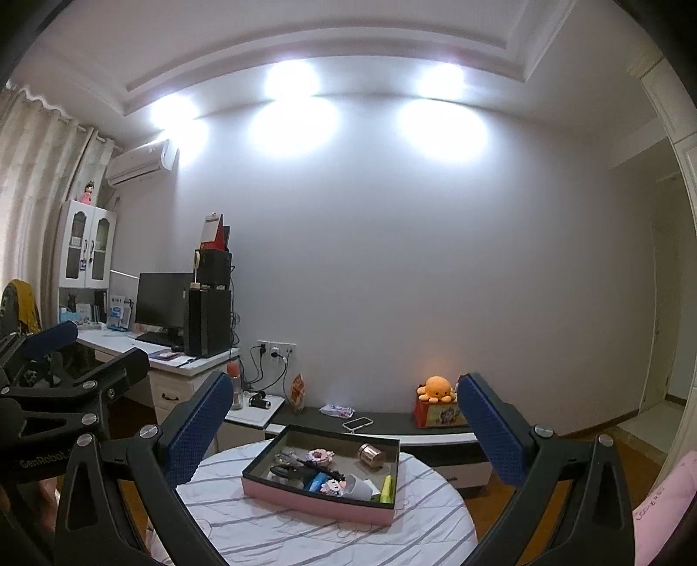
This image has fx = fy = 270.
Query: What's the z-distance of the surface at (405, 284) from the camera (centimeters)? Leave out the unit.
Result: 148
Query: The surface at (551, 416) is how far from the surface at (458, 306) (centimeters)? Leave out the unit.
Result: 119
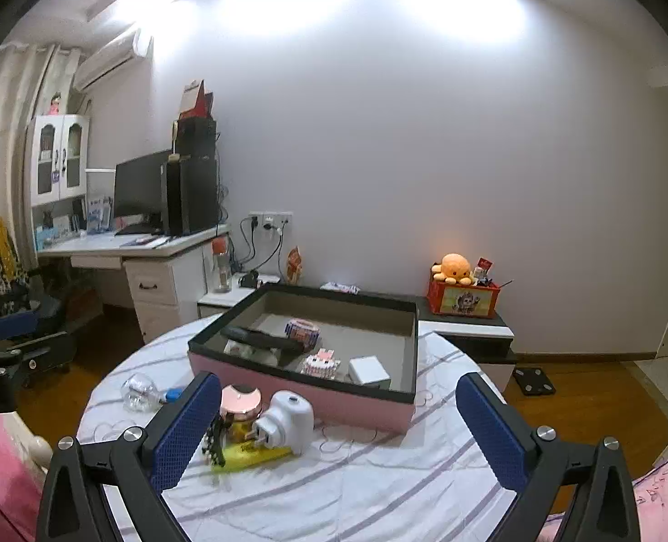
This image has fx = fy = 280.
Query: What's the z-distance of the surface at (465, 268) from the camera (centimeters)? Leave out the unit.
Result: 115
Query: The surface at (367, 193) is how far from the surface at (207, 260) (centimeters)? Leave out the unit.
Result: 82
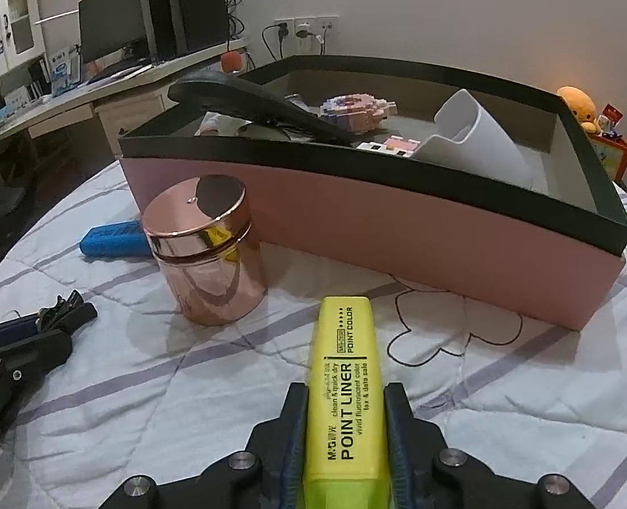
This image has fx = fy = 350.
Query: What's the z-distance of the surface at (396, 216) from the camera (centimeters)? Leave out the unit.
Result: 14
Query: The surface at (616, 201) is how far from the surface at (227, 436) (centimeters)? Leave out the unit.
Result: 18
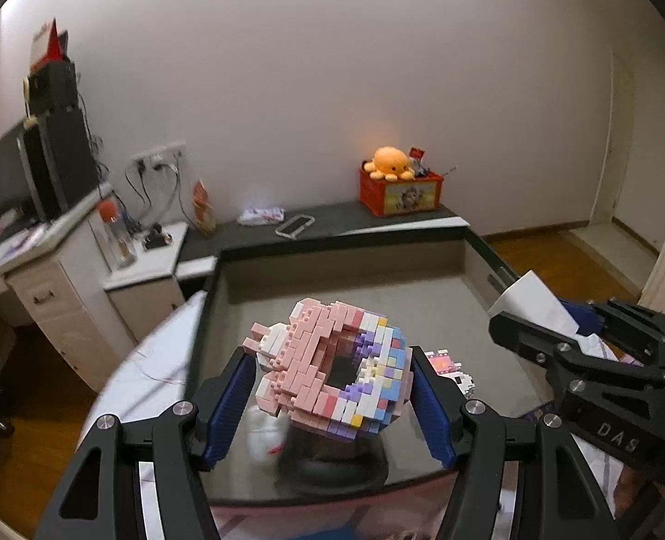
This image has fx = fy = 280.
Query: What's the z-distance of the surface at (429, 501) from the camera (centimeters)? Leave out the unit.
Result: 13
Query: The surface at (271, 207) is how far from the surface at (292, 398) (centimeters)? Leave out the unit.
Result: 118
